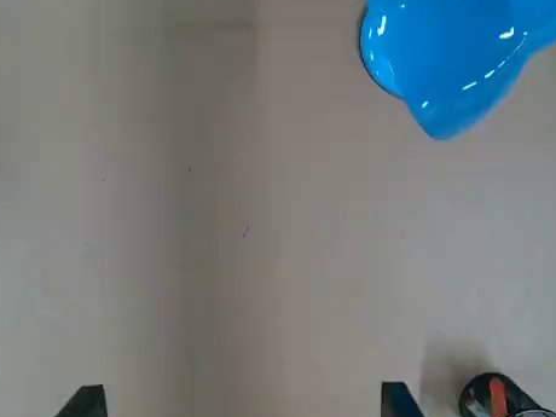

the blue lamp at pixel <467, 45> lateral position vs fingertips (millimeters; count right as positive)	107
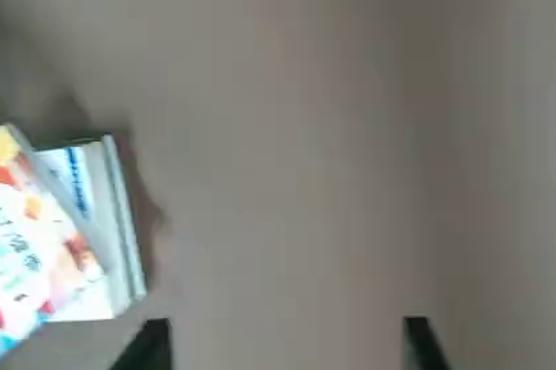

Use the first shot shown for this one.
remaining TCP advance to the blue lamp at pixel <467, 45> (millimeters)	97
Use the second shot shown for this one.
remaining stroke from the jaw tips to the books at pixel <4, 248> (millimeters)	323
